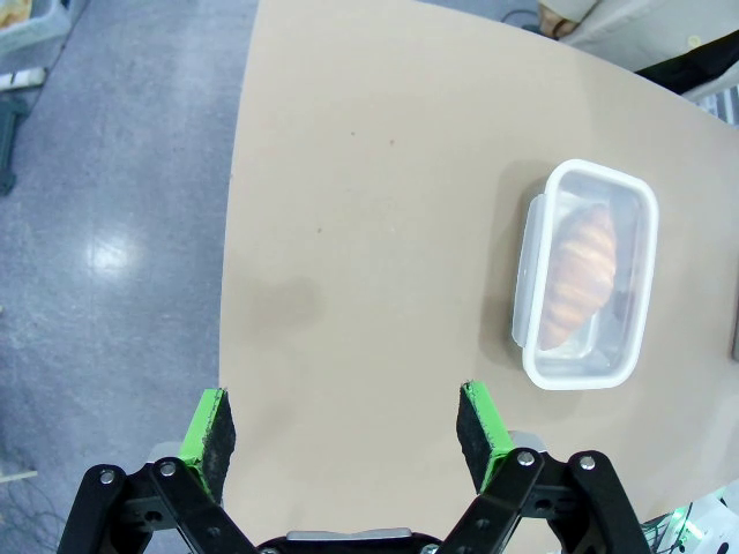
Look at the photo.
> Checking: how far is the surface at (442, 404) from my camera right now, in inches? Roughly is fine. Leave out the unit.
15
> How far does the surface at (237, 66) lie from the point of view of this shot, in inches? Roughly is fine. Leave out the unit.
44
> what is distance of the surface at (292, 232) to the camera
(Unit: inches) Roughly is fine. Leave out the unit.
13
> Guess how far the surface at (134, 221) is from the lens. (Unit: inches) Roughly is fine. Leave out the unit.
44
> So how far away from us is the surface at (606, 75) in this picture, in inches? Roughly is fine. Leave out the unit.
14
> Range to the surface at (438, 208), in inches? Roughly is fine. Leave out the unit.
14
> 7 inches: is the surface at (460, 27) farther than that from the camera? Return a boolean.
True
> distance the surface at (134, 221) and the surface at (442, 404)
(Unit: inches) Roughly is fine. Leave out the unit.
44
